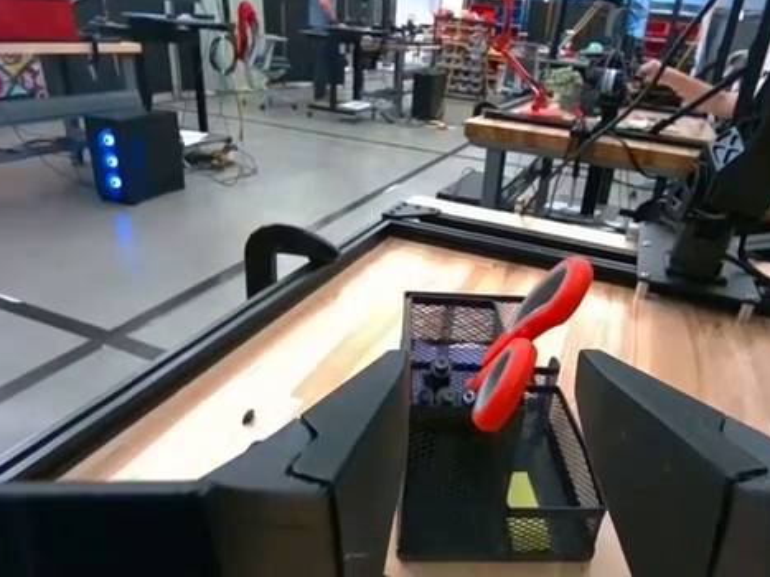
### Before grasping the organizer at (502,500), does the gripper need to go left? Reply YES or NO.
NO

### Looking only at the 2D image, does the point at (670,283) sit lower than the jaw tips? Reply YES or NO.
NO

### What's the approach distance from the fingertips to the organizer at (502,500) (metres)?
about 0.111 m

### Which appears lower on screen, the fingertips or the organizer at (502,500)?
the organizer at (502,500)

